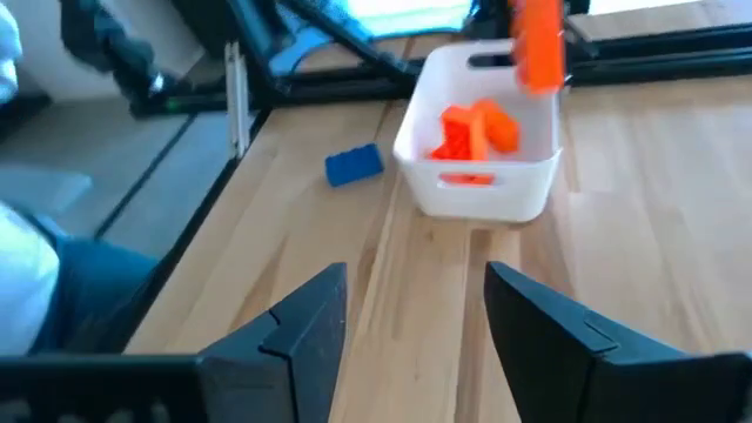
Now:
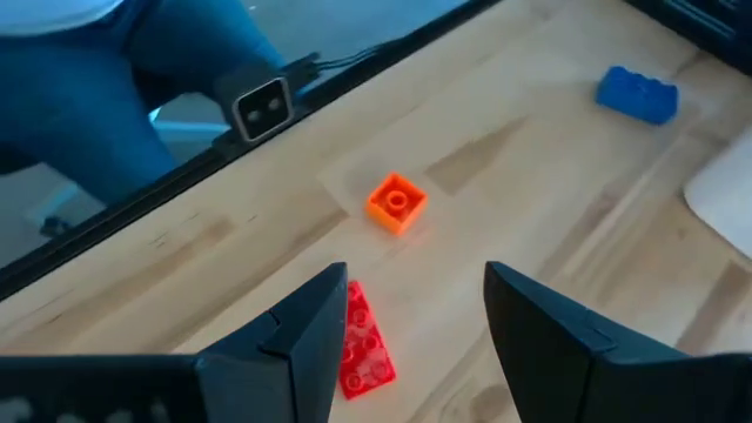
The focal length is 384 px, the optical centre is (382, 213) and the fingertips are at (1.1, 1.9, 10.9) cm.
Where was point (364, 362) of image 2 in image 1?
out of view
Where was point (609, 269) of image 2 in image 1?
[392, 298]
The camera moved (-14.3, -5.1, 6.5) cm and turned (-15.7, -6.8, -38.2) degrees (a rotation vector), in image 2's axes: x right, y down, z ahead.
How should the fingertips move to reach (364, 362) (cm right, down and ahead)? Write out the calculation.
Match in image 1: out of view, so can't triangulate
Depth: about 22.5 cm
Right of the camera = (x - centre x) * depth / focal length = (364 - 382) * 22.5 / 384 = -1.1 cm
Down from the camera = (y - centre y) * depth / focal length = (362 - 213) * 22.5 / 384 = 8.7 cm
From the fingertips = (right, down, depth) - fingertips = (-1.1, 8.7, 22.5) - (1.1, 1.9, 10.9) = (-2.2, 6.8, 11.6) cm
Is that point where the fingertips would close? no
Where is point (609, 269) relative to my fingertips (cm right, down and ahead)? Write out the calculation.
Match in image 1: (392, 298)
Lens distortion: small
Without the rotation = (392, 298) rotated by (15.7, 6.8, 38.2) degrees = (414, 202)
Parallax in x = 414 - 609 = -195 px
Pixels from centre = 414 - 382 = 32 px
Depth = (focal length * move right - pixels from centre * move ahead) / parallax = (384 * (-14.3) - 32 * 6.5) / (-195) = (-5491.2 - 208) / (-195) = -5699.2 / (-195) = 29.2 cm
Right of the camera = (x - centre x) * depth / focal length = (609 - 382) * 29.2 / 384 = 17.3 cm
Down from the camera = (y - centre y) * depth / focal length = (269 - 213) * 29.2 / 384 = 4.3 cm
From the fingertips = (right, down, depth) - fingertips = (17.3, 4.3, 29.2) - (1.1, 1.9, 10.9) = (16.2, 2.4, 18.3) cm
Is that point where the fingertips would close? no
